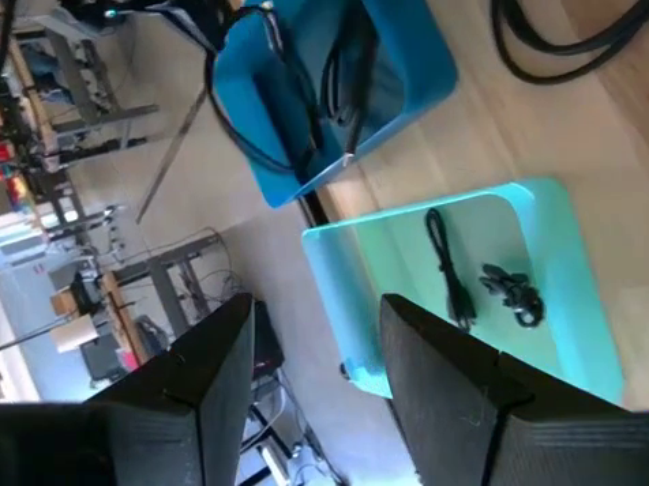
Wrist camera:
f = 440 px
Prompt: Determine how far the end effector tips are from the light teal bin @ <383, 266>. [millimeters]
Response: Approximately 390 millimetres

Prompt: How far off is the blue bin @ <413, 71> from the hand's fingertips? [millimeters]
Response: Approximately 253 millimetres

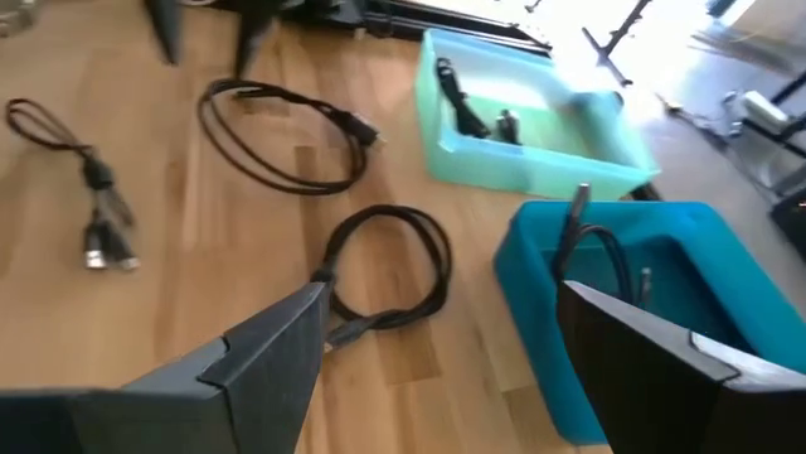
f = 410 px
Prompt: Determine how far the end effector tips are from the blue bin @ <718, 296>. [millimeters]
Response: Approximately 444 millimetres

